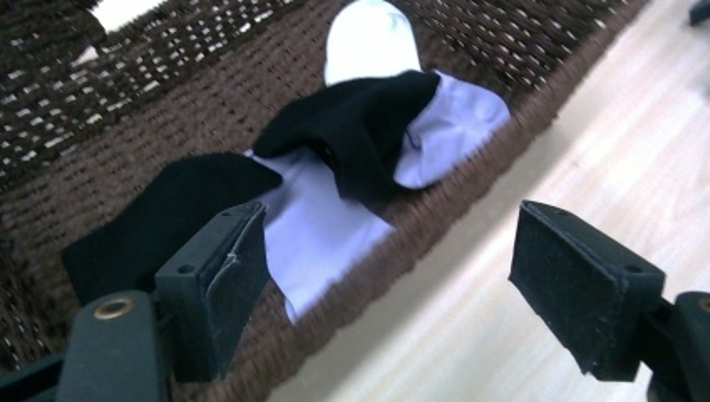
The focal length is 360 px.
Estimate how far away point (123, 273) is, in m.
0.221
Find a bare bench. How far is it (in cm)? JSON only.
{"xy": [536, 334], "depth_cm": 24.1}
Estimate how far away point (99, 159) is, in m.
0.282
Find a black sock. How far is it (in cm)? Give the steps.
Location: (158, 218)
Endpoints: (75, 295), (245, 158)
Span in pixels = √((245 − 75)² + (295 − 158)²) = 218 px
Actual span ≈ 13.7 cm
Depth = focal length × actual span ÷ span in pixels = 360 × 13.7 ÷ 218 = 22.6 cm
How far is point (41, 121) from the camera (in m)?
0.262
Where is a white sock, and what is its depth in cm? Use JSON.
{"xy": [313, 221], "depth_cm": 26.2}
